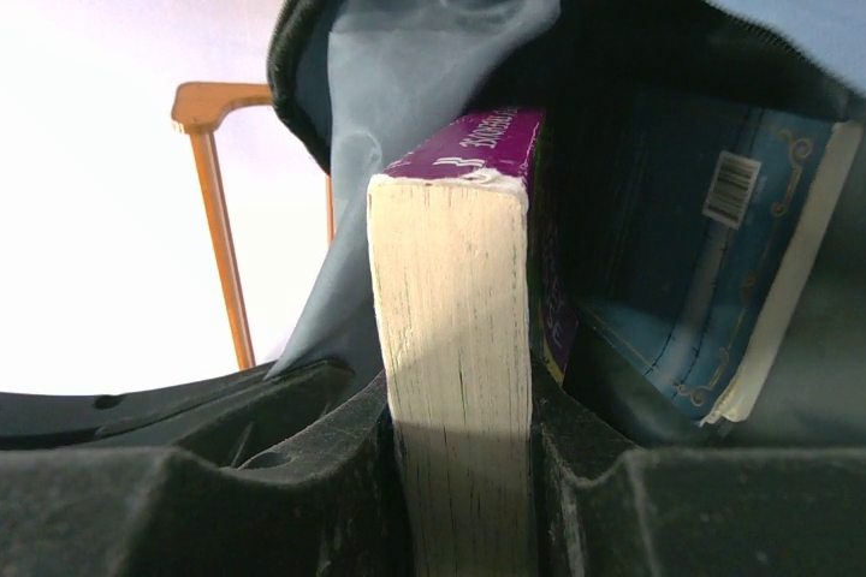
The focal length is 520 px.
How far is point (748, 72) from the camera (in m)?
0.228
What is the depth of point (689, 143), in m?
0.255
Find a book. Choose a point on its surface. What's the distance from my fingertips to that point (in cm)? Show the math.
Where the fingertips would meet: pixel (472, 358), depth ≈ 14.9 cm
Book: pixel (703, 227), depth ≈ 25.3 cm
Ahead = object depth − fingertip depth = 25.3 − 14.9 = 10.4 cm
Right of the fingertips ≈ 10.8 cm
Down from the fingertips ≈ -5.0 cm
Straight-line distance = √(ahead² + right² + down²) = √(10.4² + 10.8² + (-5.0)²) = 15.8 cm
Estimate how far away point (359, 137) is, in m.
0.153
